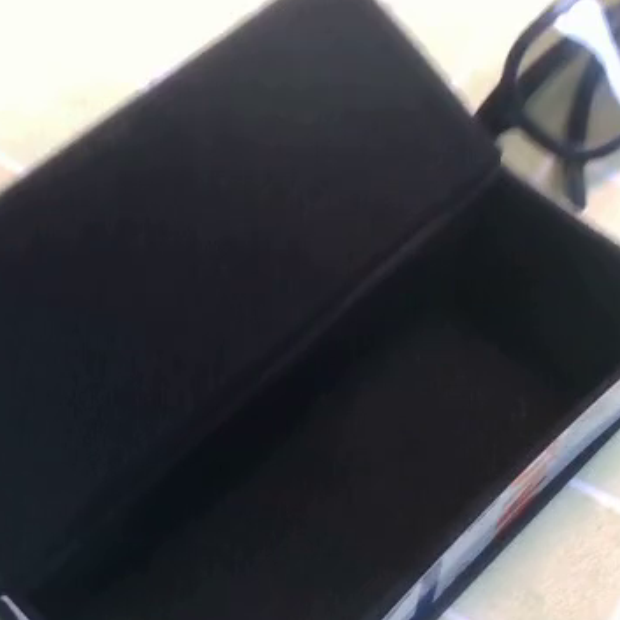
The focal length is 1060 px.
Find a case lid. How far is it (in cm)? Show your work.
Pixel: (39, 362)
Opposite edges: (57, 154), (245, 395)
Size in the image = sqrt((245 - 57)^2 + (395 - 154)^2) = 306 px
Physical size: about 7.0 cm
Distance from the camera = focal length * physical size / size in the image = 1060 * 7.0 / 306 = 24.2 cm
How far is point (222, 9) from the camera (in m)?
0.354
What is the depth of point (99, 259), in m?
0.239
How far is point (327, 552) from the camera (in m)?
0.255
